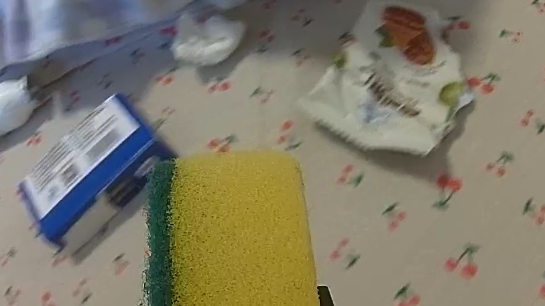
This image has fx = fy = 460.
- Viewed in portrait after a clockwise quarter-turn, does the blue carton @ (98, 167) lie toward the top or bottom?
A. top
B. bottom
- A
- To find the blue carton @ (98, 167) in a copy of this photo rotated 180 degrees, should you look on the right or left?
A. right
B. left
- A
